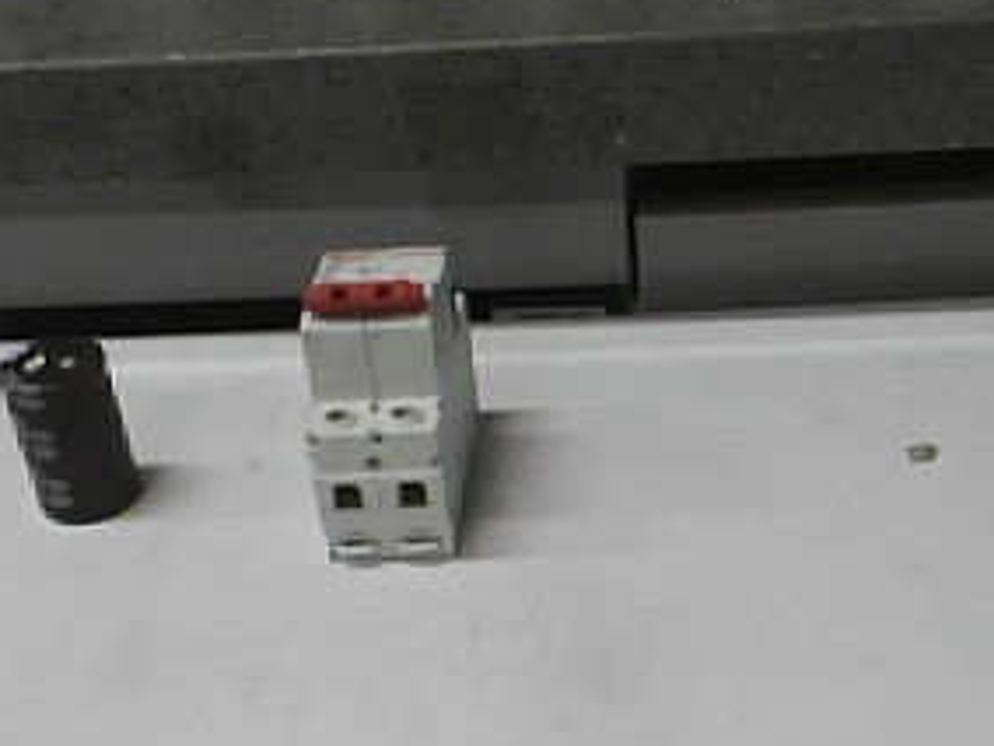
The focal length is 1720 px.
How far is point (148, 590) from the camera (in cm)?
47.2
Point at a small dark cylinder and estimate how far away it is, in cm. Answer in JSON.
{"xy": [54, 387], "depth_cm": 47.1}
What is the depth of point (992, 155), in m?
0.55
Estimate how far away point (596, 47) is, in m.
0.50
